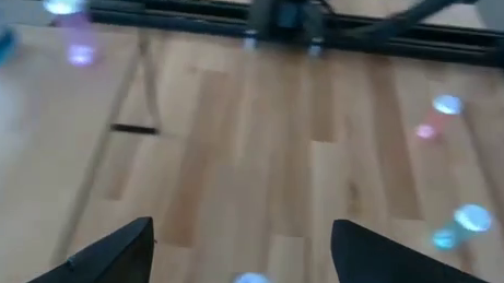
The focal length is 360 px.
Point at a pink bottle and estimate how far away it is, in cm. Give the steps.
Position in the image: (447, 106)
Endpoints: (420, 136), (455, 97)
Span in pixels = √((455 - 420)² + (136 - 97)²) = 52 px
Real span ≈ 6.6 cm
Distance = focal length · real span / span in pixels = 360 · 6.6 / 52 = 45.7 cm
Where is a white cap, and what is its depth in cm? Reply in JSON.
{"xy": [471, 215], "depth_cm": 35.0}
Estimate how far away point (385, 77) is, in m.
0.551
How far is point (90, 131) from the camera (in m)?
0.282
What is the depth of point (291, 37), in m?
0.567
